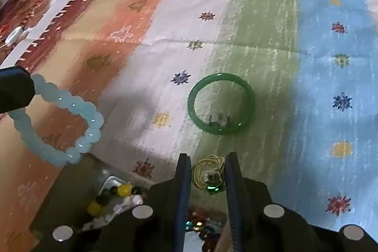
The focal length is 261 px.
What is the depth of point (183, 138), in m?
0.271
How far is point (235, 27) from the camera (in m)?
0.352
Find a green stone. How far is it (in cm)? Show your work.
Pixel: (208, 173)
Edges: (207, 157), (207, 193)
Span in the image = 193 - 157 = 36 px
Physical span ~ 1.8 cm
Depth = focal length * physical span / span in the image = 261 * 1.8 / 36 = 13.1 cm
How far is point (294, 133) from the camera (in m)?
0.253
